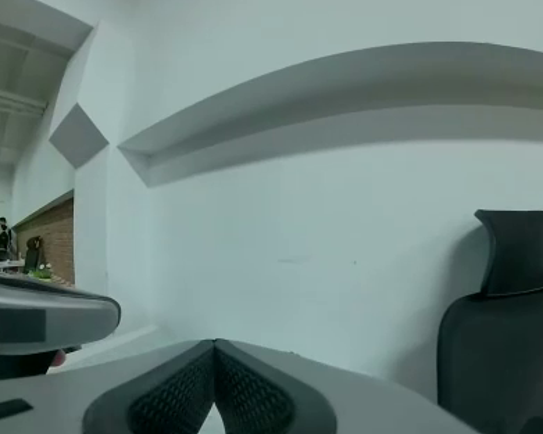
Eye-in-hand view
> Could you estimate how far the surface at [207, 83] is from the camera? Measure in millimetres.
roughly 512 millimeters
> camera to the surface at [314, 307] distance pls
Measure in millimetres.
roughly 532 millimeters
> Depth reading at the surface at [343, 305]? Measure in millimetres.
roughly 510 millimeters
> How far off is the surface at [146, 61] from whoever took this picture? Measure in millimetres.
roughly 628 millimeters
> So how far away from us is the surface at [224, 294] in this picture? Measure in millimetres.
roughly 623 millimeters
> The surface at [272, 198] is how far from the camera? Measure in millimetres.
roughly 600 millimeters
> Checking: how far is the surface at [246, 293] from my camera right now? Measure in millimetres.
roughly 598 millimeters
